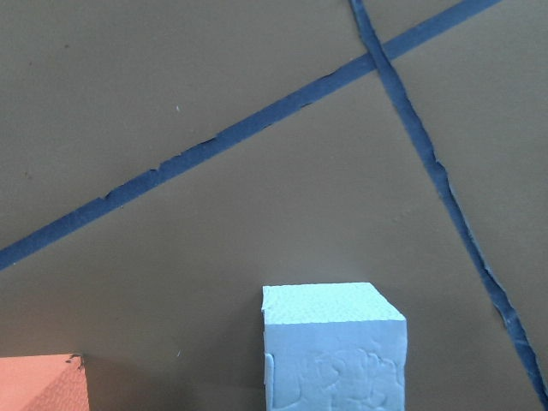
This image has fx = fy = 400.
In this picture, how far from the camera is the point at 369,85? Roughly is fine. Depth: 21 cm.
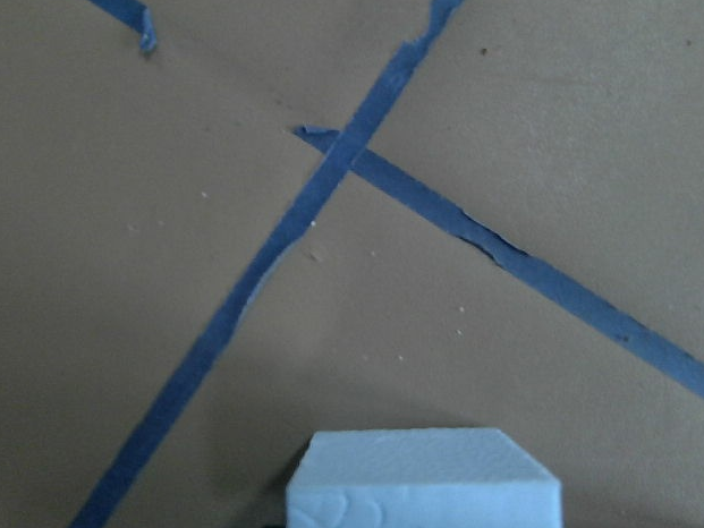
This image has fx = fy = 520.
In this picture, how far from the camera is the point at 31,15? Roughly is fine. Depth: 20 cm.
